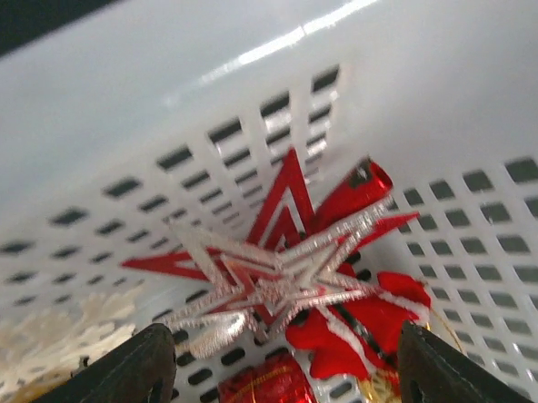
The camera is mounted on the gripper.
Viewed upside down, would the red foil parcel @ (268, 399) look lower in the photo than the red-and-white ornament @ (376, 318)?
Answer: no
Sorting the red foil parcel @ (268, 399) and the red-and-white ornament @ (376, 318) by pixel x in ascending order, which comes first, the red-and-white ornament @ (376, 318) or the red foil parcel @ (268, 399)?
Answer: the red foil parcel
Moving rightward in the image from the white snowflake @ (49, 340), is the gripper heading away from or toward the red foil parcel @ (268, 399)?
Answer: toward
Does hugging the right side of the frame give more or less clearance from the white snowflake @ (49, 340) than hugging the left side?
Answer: more
